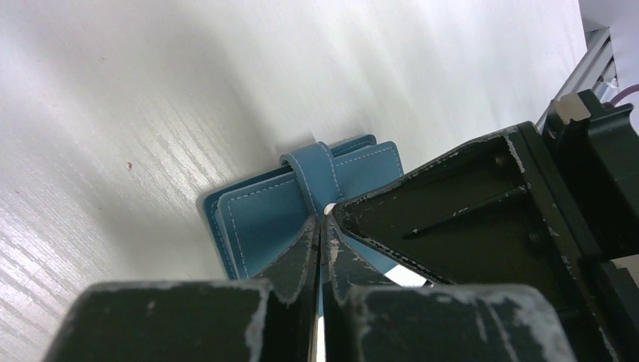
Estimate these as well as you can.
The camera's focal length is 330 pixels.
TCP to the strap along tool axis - 2.2 cm.
